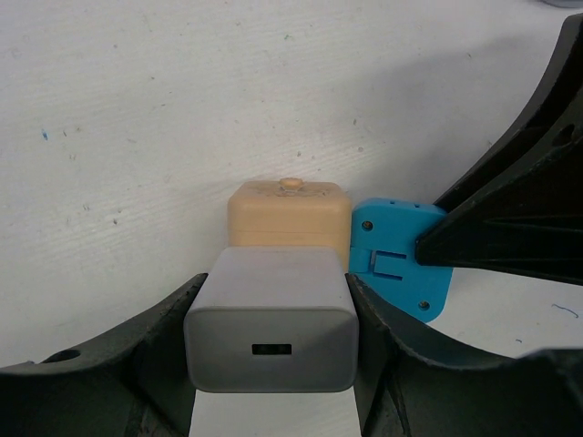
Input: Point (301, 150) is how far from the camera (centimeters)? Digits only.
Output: 22.8
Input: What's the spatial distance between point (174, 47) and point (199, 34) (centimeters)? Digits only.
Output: 1.8
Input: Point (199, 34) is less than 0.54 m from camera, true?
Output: Yes.
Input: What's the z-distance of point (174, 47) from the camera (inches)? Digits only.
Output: 8.6
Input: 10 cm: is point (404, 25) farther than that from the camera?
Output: Yes.
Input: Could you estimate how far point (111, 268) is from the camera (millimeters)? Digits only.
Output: 207
